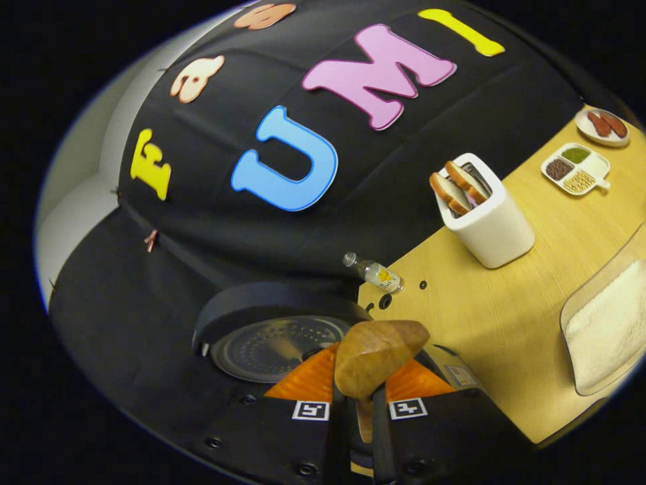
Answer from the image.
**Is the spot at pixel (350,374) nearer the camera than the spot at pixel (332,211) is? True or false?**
True

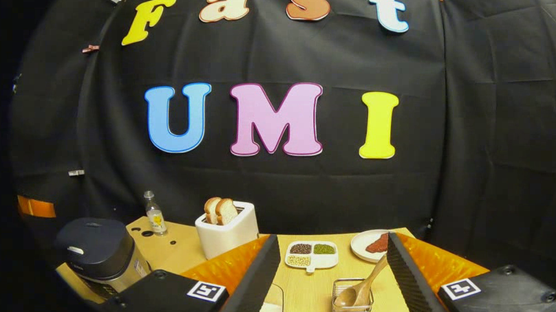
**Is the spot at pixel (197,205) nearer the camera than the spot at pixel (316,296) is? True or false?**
False

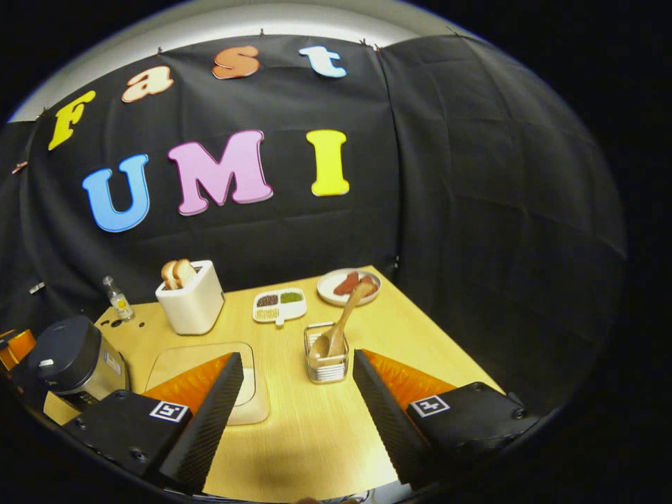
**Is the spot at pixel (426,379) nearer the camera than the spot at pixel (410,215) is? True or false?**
True

